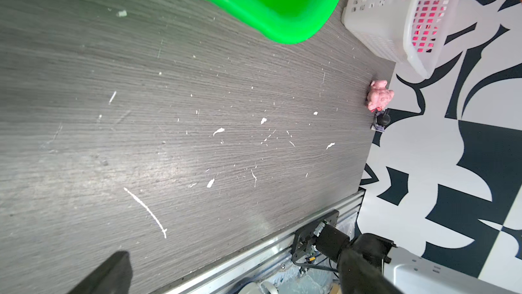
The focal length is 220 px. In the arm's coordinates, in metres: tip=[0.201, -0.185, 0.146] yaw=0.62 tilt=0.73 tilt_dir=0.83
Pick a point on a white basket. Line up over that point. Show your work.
White basket: pixel (399, 12)
Where the gripper would land: (129, 164)
Error right in the picture ≈ 0.314 m
Error up in the picture ≈ 0.135 m
Picture right, in the arm's axes = (cos(yaw), sin(yaw)) = (cos(0.62), sin(0.62)) = (0.814, 0.581)
Picture up, in the arm's axes = (-sin(yaw), cos(yaw)) = (-0.581, 0.814)
Move = error right * picture right + error up * picture up = 0.314 * (0.814, 0.581) + 0.135 * (-0.581, 0.814) = (0.177, 0.292) m
New position = tip + move = (0.201, -0.185) + (0.177, 0.292) = (0.378, 0.107) m
Distance to move = sqrt(0.177^2 + 0.292^2) = 0.341 m
Lined up already (within 0.02 m)? 0.341 >= 0.02, so no
